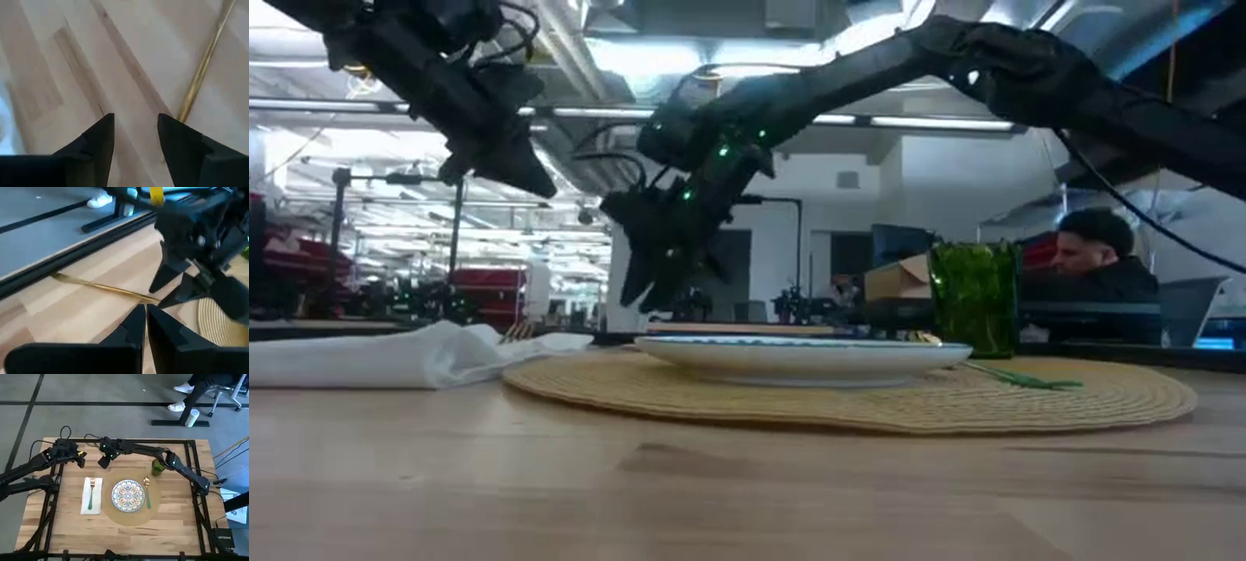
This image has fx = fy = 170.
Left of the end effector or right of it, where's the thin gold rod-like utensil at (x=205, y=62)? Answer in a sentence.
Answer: To grasp the thin gold rod-like utensil at (x=205, y=62), the jaws have to slide right.
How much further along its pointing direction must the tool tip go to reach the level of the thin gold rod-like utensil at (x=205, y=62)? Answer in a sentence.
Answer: Along the gripper's pointing direction, the thin gold rod-like utensil at (x=205, y=62) lies ahead of the fingertips by 5.5 centimeters.
